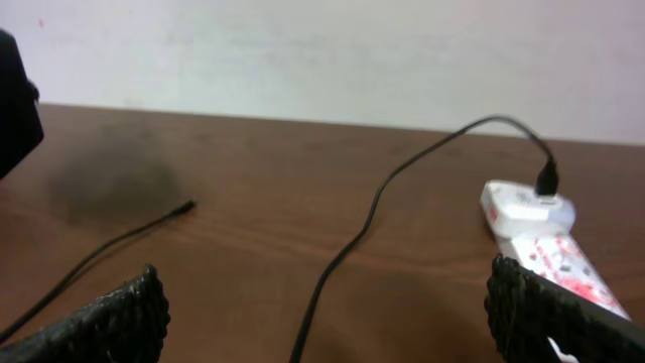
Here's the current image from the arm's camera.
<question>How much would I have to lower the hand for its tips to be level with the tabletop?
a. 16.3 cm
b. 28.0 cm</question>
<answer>a.</answer>
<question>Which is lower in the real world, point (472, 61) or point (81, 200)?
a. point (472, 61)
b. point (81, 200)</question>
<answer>b.</answer>
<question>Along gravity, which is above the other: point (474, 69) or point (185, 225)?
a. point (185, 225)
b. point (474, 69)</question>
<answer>b.</answer>
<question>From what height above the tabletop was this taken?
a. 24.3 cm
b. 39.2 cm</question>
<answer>a.</answer>
